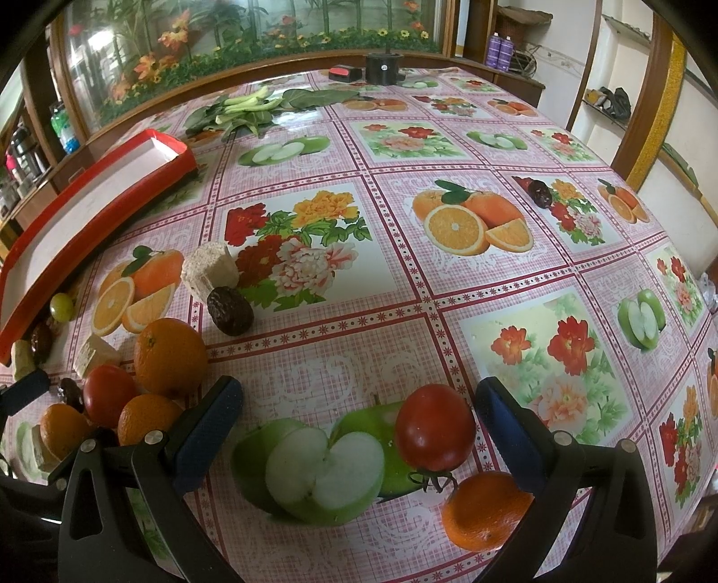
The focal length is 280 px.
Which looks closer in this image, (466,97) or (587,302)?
(587,302)

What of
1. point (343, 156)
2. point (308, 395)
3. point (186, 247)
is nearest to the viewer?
point (308, 395)

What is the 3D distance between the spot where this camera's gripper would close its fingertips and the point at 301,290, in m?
0.051

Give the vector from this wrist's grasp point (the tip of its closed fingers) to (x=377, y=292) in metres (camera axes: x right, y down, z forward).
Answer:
(0.009, -0.040, 0.008)

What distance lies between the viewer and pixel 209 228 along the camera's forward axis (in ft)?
0.548

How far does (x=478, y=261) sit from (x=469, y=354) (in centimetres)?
6.0

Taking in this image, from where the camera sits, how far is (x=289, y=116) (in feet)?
0.904

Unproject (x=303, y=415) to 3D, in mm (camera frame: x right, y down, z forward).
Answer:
(-22, 48, 105)

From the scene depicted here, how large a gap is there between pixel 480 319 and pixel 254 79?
1.238 metres

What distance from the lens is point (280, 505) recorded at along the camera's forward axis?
0.083 meters

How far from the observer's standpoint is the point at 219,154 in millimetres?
232

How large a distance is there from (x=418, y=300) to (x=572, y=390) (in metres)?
0.099

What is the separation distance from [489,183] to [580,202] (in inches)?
4.32

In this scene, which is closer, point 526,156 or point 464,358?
point 464,358

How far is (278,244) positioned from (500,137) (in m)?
0.285

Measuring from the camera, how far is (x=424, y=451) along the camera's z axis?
0.078 meters

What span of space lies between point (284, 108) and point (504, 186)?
0.963 ft

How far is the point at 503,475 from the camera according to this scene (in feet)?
0.246

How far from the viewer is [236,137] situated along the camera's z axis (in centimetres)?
25.2

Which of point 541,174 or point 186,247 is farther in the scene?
point 541,174

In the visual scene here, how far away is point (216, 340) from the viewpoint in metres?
0.123

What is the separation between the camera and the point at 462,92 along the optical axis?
354mm

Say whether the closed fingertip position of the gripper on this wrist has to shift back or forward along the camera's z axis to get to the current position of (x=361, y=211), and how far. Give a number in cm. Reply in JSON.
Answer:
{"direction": "forward", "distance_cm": 4.2}

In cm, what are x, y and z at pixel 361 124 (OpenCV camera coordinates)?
(0.6, -18.6, 25.2)

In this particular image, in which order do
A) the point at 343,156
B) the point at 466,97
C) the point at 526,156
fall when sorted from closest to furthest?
the point at 343,156 → the point at 526,156 → the point at 466,97

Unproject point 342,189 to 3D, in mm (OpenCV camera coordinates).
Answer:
(-10, -78, 184)

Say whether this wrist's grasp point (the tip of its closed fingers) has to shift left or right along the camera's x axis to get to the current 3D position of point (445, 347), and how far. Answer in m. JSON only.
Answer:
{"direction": "right", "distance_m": 0.040}
